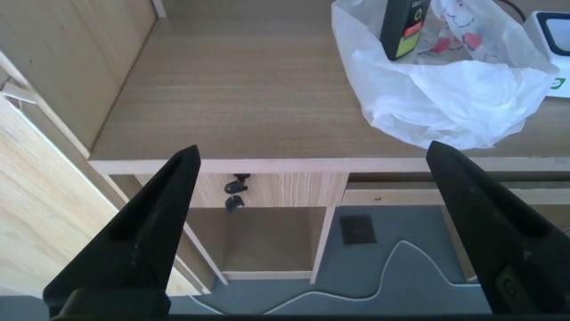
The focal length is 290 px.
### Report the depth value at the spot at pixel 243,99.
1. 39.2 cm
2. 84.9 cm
1

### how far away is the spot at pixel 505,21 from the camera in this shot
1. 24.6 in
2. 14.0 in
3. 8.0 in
2

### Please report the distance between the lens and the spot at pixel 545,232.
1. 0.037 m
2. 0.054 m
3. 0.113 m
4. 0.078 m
4

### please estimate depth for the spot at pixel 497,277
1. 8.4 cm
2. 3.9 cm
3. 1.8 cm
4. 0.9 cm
1

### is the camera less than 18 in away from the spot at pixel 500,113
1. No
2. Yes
2

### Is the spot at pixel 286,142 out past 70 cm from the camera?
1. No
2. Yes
1

